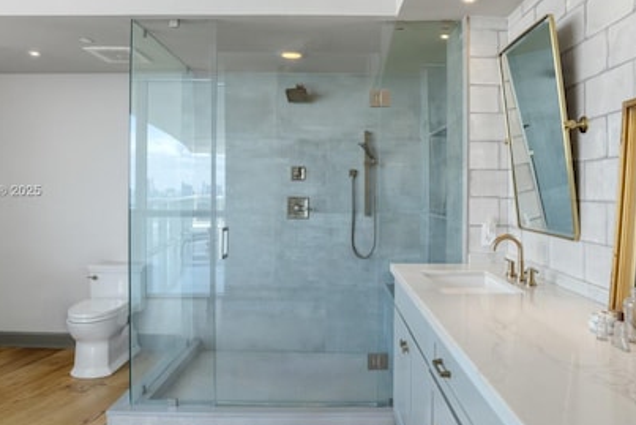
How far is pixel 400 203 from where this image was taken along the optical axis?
2.82 meters

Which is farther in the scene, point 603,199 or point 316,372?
point 316,372

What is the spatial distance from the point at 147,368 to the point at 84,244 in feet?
4.97

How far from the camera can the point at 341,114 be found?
112 inches

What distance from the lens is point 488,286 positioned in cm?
210

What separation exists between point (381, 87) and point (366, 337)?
1604 mm

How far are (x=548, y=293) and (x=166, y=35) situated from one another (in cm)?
247

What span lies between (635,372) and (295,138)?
228 cm

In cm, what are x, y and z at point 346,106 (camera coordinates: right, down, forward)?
(19, -68, 282)

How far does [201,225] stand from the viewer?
2891mm

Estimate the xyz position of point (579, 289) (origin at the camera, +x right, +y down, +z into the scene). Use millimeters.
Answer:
(1001, 292, 1660)

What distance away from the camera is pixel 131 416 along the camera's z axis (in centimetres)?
264

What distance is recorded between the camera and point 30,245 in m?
3.88

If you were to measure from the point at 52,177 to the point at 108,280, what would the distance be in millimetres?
1023

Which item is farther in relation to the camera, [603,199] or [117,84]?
[117,84]

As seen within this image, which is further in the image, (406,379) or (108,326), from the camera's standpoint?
(108,326)

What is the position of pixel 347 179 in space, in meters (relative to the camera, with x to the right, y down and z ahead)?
(0.20, -0.22, 2.87)

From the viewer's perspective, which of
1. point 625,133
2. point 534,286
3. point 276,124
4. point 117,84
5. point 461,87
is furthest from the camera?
point 117,84

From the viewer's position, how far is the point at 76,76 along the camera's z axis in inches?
148

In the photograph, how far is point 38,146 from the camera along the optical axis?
150 inches

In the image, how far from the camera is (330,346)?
3064mm

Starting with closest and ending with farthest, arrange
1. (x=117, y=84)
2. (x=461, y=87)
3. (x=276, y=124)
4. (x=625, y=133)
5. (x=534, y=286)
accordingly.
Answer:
(x=625, y=133) < (x=534, y=286) < (x=461, y=87) < (x=276, y=124) < (x=117, y=84)

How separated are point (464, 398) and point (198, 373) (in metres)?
2.13
